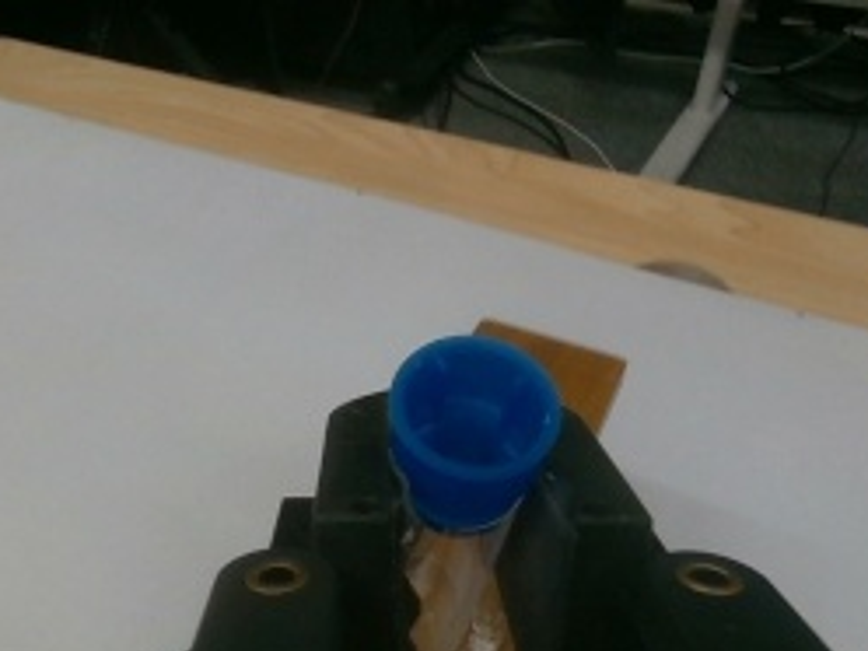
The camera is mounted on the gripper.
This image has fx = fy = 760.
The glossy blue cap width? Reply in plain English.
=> roughly 18 millimetres
